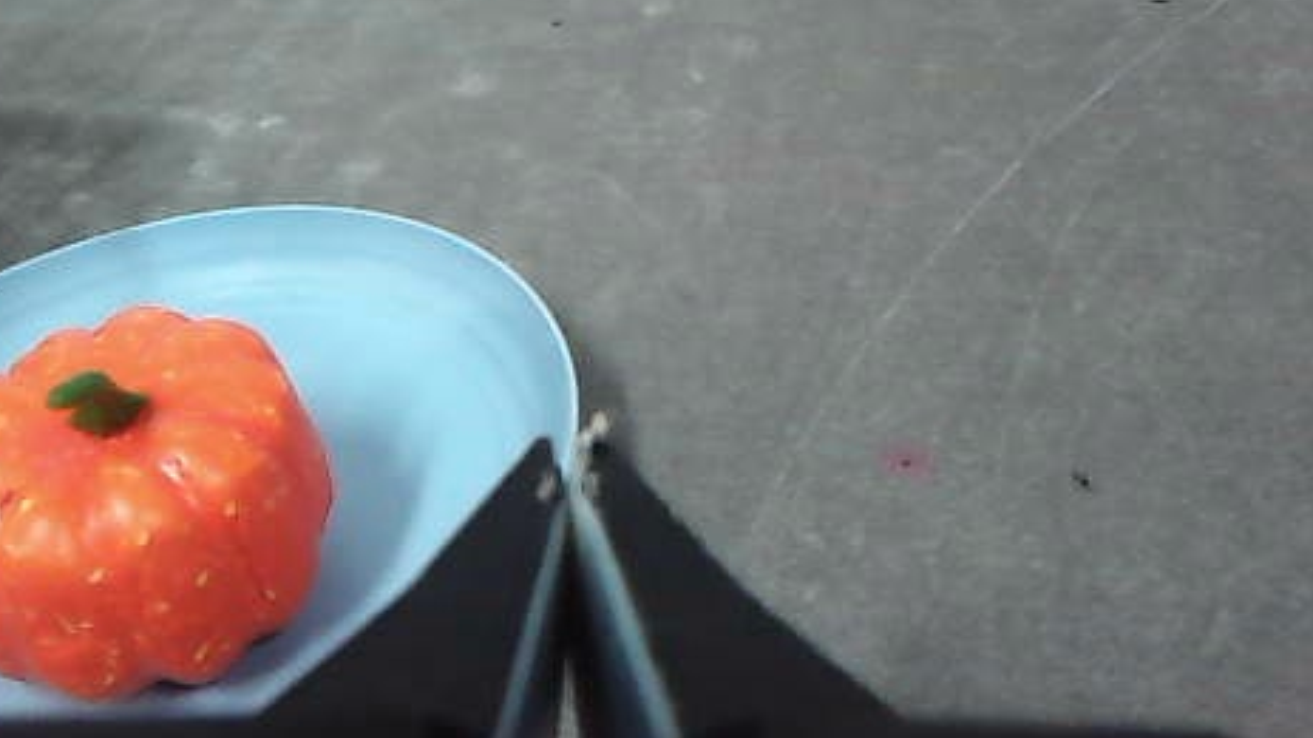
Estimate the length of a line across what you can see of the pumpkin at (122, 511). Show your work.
Actual size ≈ 7.9 cm
Edge pixels: (60, 330), (182, 681)
Size in pixels = √((182 − 60)² + (681 − 330)²) = 372 px
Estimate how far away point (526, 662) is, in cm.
9.1
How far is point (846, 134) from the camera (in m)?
0.411
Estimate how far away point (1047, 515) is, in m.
0.274
